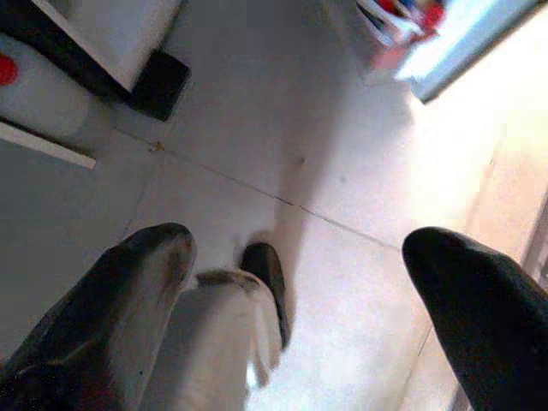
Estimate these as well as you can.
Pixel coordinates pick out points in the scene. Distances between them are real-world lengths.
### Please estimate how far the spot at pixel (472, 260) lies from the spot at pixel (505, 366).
roughly 2.1 centimetres

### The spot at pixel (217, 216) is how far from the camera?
roughly 61.4 centimetres

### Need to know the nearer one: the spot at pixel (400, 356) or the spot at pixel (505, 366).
the spot at pixel (505, 366)

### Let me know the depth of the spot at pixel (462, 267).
roughly 7.6 centimetres

